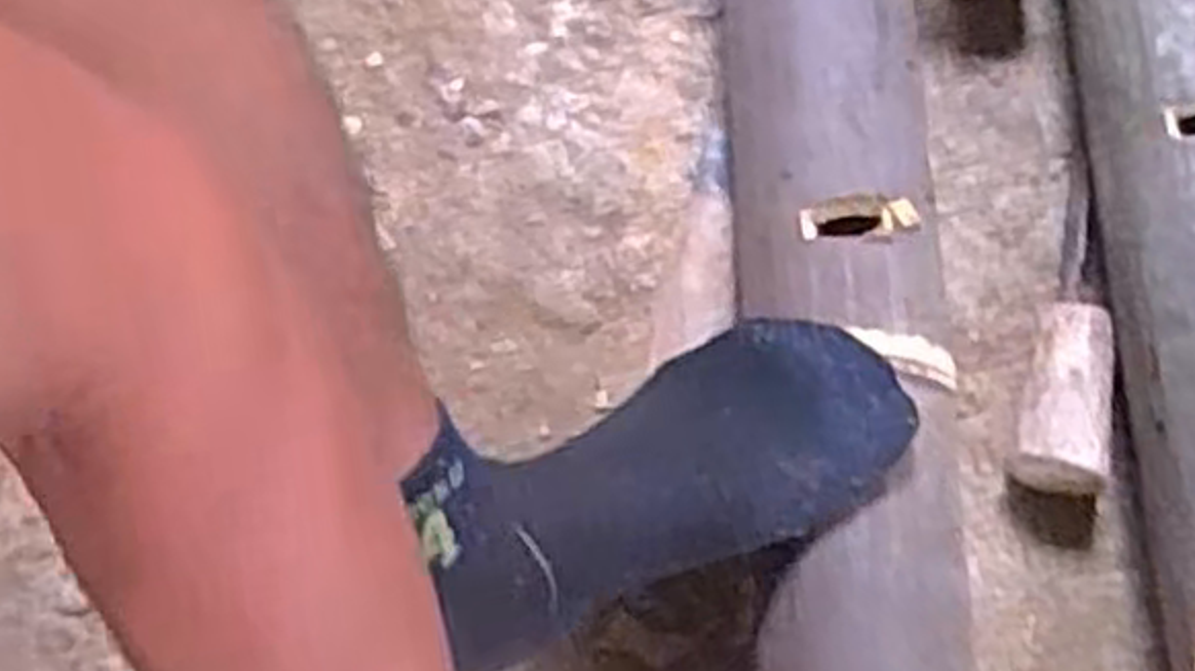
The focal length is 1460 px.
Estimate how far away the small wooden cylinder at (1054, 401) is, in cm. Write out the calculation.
Edges: (1083, 301), (1055, 498)
Real size ≈ 9.1 cm
Size in the image = sqrt((1083 - 1055)^2 + (498 - 301)^2) = 199 px
Distance = focal length * real size / size in the image = 1460 * 9.1 / 199 = 66.8 cm
